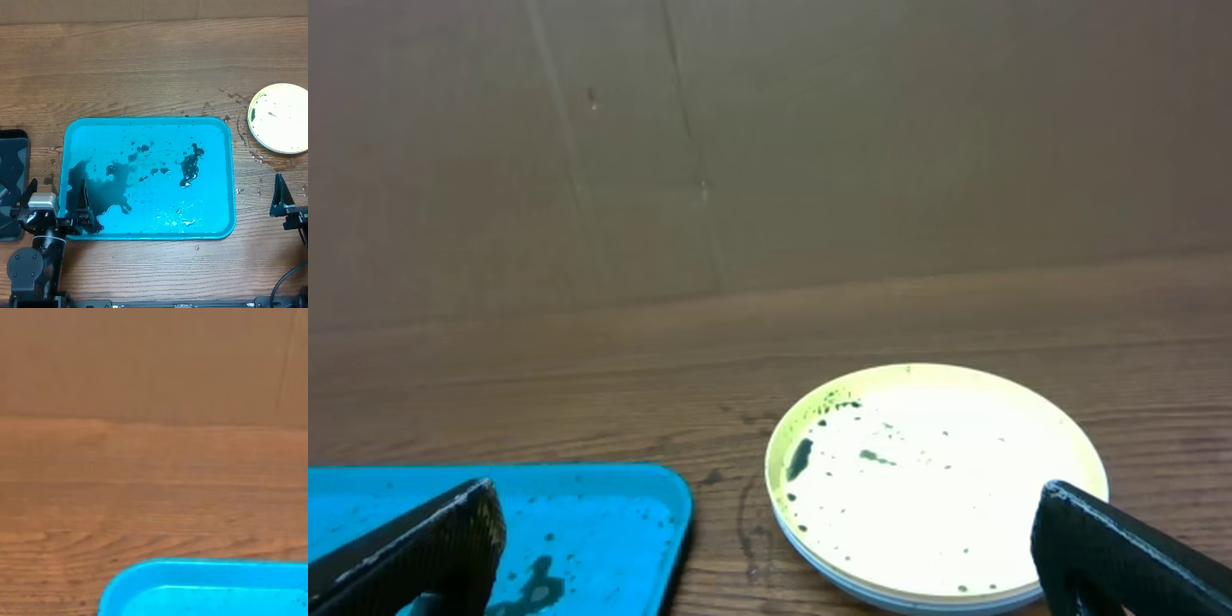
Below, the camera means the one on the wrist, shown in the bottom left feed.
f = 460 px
Q1. How far does the tray at (297, 571) sit from point (253, 378)?
A1. 31.7 cm

Q2. how far away is the tray at (297, 571) from the camera in this shot
A2. 34.2 cm

Q3. Would you say point (30, 517) sits under 100 cm away from the camera? Return a boolean.
A3. True

Q4. what is distance between point (160, 463) and point (288, 436)
A4. 18.7 cm

Q5. Please tell me the depth of point (192, 348) as seen from the camera.
A5. 57.9 cm

Q6. i need the depth for point (105, 612)
A6. 29.8 cm

Q7. Compute the norm of the vector from point (41, 609) to point (105, 612).
A7. 5.2 cm

